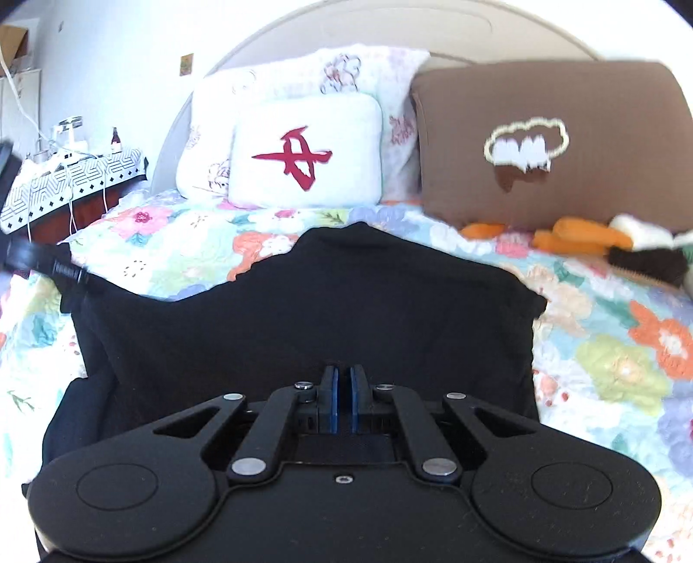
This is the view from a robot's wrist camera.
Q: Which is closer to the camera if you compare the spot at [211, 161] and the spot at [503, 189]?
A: the spot at [503, 189]
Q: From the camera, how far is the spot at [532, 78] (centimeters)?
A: around 39.4 cm
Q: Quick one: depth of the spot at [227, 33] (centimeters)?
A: around 72.7 cm
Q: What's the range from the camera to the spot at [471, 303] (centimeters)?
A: around 32.5 cm
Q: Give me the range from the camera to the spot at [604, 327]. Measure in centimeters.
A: around 29.6 cm
